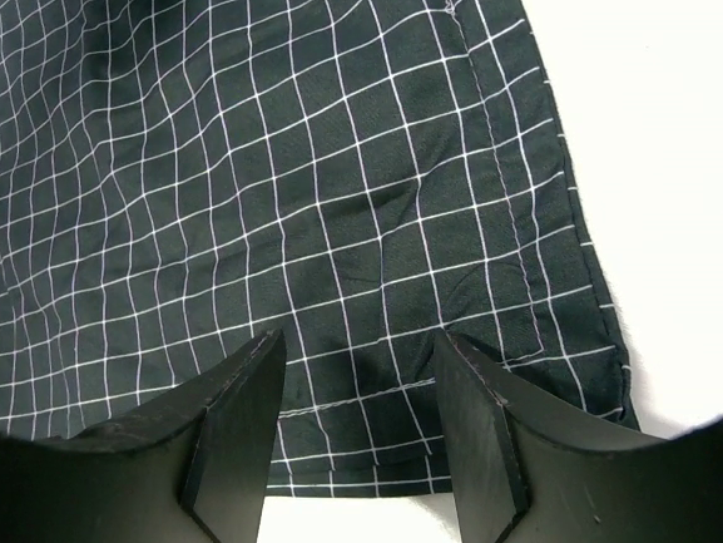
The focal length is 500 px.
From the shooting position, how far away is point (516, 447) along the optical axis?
0.071 metres

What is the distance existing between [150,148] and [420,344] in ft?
0.487

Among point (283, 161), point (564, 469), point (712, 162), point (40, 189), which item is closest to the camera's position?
point (564, 469)

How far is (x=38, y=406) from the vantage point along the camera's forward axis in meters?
0.237

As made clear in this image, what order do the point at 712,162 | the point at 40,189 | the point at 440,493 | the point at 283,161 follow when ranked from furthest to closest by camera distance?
the point at 40,189 → the point at 283,161 → the point at 440,493 → the point at 712,162

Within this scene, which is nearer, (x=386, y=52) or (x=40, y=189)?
(x=386, y=52)

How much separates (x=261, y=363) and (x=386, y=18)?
124 millimetres

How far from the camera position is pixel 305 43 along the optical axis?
18.2cm

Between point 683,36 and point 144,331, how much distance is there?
0.212 m

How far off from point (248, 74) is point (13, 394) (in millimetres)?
202

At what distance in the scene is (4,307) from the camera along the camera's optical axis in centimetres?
25.9

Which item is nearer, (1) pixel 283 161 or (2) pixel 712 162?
(2) pixel 712 162

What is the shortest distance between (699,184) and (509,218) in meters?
0.048

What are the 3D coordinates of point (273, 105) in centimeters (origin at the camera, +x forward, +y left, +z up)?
(18.5, 3.3, 6.2)

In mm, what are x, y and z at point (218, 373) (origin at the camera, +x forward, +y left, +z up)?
(106, 31, -22)

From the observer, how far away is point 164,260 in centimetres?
20.6

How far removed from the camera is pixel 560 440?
6.5 centimetres

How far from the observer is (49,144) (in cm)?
25.2

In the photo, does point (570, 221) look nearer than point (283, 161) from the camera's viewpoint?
Yes

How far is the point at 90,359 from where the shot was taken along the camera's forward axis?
0.725 feet

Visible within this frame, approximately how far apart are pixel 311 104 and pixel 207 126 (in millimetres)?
50

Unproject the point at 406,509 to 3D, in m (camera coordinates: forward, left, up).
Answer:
(0.152, -0.014, -0.074)

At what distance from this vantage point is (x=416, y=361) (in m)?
0.154
